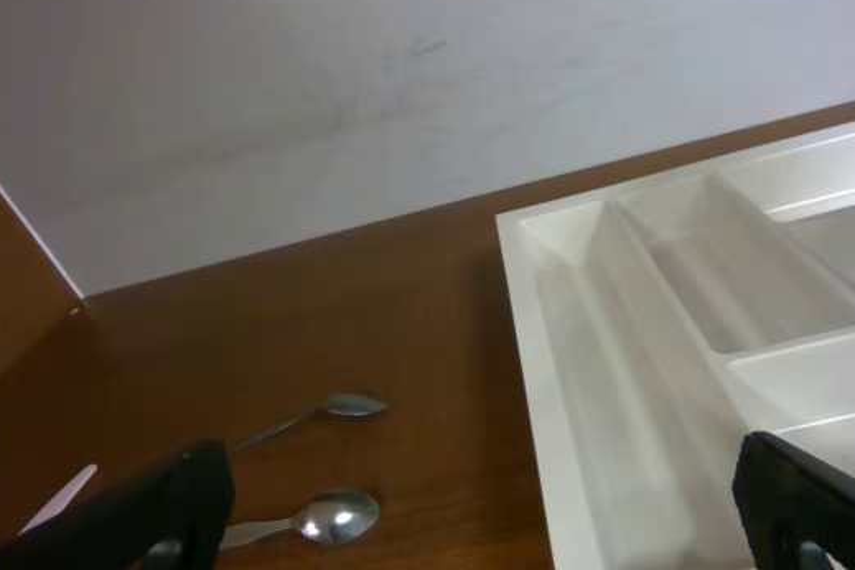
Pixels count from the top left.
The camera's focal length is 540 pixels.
Counting only the direction the gripper points, the spoon located at (x=338, y=518) is ahead of the jaw tips by 12.5 cm.
Lining the jaws up with the spoon located at (x=338, y=518) requires a translation of 7.9 cm left and 16.7 cm down.
With respect to the fingers, the white container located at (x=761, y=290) is located on the right.
Measured along the approach axis, the fingertips are short of the white container by 24.3 cm.
